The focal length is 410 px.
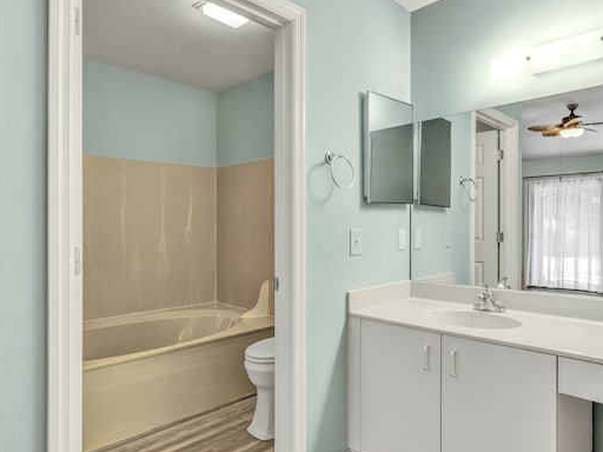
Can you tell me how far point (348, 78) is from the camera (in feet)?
6.59

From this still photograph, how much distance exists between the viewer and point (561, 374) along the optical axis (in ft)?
4.35

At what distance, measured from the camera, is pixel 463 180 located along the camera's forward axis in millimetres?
2162

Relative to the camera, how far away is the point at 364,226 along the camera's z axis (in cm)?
208

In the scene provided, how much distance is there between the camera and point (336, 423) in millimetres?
1934

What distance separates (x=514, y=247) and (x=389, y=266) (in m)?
0.63

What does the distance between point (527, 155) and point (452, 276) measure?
72 cm

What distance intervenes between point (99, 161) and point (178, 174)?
64 centimetres

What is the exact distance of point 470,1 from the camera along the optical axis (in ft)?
7.05

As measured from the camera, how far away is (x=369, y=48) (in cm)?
212

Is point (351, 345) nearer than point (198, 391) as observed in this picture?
Yes

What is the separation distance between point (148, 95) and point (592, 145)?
10.2ft

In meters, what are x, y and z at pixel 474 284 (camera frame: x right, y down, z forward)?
(0.92, 0.31, 2.12)

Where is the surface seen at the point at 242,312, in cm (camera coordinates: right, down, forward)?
(-52, 76, 359)

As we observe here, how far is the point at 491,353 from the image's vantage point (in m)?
1.49

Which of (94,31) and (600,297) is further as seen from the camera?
(94,31)

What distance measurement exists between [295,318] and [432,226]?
105 cm

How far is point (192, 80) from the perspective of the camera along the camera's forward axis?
3540 mm

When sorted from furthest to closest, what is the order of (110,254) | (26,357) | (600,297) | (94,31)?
1. (110,254)
2. (94,31)
3. (600,297)
4. (26,357)

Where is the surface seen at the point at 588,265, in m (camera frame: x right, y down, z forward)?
(1.25, 0.17, 1.73)

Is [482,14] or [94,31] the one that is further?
[94,31]

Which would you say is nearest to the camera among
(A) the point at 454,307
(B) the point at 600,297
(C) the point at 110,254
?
(B) the point at 600,297

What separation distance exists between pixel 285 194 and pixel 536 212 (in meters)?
1.20
